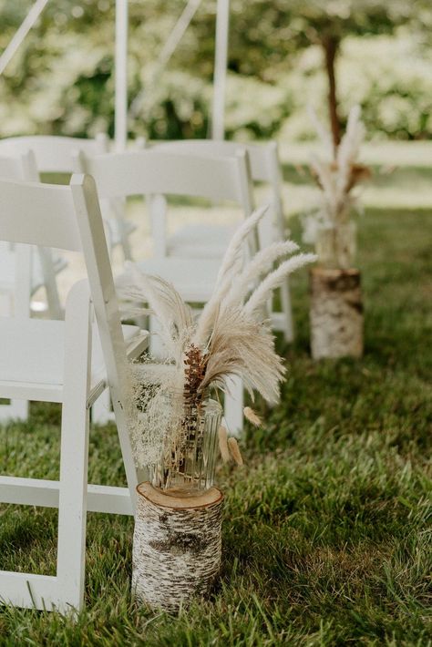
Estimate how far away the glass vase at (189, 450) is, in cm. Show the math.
Edge pixels: (186, 405), (186, 488)
Real span ≈ 16.5 cm
Apparent span = 488 − 405 = 83 px
Focal length ≈ 840 px
Distance from the camera = focal length × real span / apparent span = 840 × 16.5 / 83 = 167.0 cm
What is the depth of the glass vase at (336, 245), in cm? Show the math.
Edge pixels: (342, 222), (342, 269)
Real span ≈ 20.5 cm
Apparent span = 269 − 222 = 47 px
Distance from the camera = focal length × real span / apparent span = 840 × 20.5 / 47 = 366.4 cm
